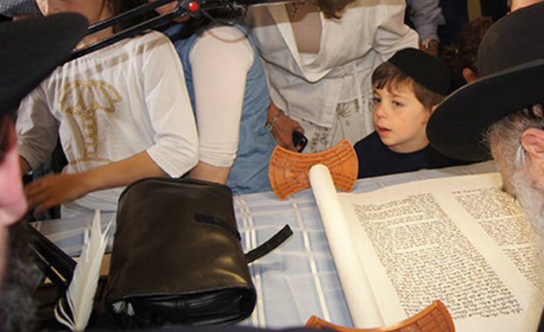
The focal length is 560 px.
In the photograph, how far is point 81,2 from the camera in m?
1.33

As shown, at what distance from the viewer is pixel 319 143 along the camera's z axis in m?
1.87

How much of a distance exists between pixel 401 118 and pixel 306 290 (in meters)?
0.78

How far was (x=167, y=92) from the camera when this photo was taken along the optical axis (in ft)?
4.43

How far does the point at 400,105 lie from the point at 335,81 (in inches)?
8.8

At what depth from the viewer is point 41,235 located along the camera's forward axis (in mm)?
1067

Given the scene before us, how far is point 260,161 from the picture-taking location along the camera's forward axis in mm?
1582

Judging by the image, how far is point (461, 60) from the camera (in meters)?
1.87

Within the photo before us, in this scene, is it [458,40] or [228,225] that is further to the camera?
[458,40]

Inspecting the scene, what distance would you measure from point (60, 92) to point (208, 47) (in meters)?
0.40

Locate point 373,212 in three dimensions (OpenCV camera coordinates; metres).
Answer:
(0.23, 0.10, 1.28)

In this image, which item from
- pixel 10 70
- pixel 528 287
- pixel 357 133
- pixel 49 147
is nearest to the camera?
pixel 10 70

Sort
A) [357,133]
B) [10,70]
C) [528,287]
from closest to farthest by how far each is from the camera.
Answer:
[10,70]
[528,287]
[357,133]

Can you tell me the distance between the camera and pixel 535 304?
0.98m

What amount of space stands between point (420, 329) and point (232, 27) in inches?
35.2

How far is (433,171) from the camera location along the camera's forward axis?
1.49 metres

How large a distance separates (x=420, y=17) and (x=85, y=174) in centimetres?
144

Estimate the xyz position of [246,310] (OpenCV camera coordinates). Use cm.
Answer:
(-5, 26, 100)

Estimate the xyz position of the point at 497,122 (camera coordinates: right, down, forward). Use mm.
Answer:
(343, -66, 854)

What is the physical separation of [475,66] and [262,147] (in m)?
0.76

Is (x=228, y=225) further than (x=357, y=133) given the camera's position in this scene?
No

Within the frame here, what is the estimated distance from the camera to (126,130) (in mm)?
1446
